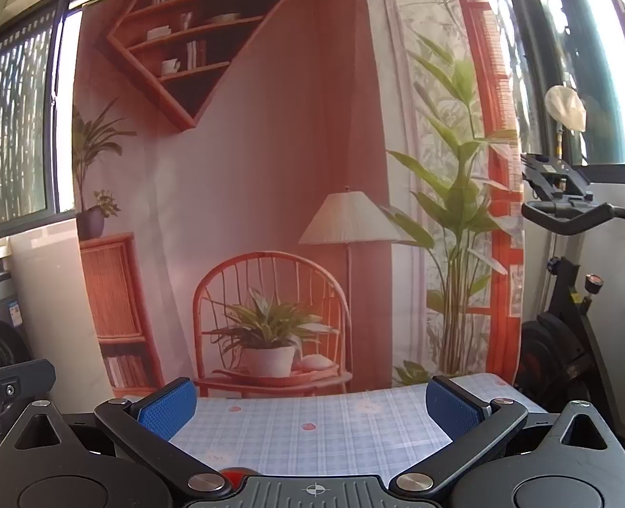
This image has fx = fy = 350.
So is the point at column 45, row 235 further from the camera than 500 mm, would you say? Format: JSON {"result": true}
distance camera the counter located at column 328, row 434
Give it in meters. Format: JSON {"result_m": 0.601}
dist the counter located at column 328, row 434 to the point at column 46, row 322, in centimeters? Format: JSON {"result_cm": 136.8}
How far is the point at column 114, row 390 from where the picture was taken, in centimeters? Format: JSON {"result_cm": 90.6}
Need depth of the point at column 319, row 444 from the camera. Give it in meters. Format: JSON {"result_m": 0.575}
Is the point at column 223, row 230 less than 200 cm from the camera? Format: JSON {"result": true}
